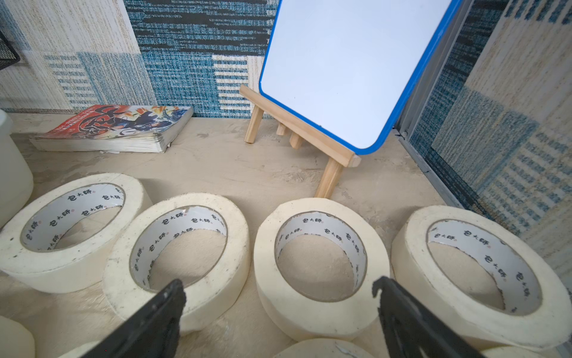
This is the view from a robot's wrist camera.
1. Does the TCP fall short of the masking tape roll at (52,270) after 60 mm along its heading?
No.
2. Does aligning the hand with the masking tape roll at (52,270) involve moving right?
No.
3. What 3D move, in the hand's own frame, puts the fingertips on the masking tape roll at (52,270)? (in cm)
18.5 cm to the left, then 4.6 cm down, then 4.8 cm forward.
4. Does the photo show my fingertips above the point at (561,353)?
Yes.
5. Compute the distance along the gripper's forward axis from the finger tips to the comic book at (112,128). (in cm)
Approximately 28.4 cm.
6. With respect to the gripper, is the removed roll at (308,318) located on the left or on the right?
Right.
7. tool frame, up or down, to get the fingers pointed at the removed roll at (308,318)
Down.
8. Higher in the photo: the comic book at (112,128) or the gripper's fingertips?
The comic book at (112,128).
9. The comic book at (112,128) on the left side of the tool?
Yes.
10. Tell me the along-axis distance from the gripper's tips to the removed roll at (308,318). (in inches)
Approximately 0.8 in.
